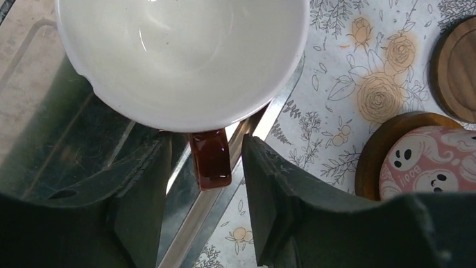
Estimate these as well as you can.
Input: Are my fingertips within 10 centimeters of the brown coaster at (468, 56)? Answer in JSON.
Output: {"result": false}
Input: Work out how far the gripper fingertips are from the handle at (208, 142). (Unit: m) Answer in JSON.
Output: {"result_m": 0.004}
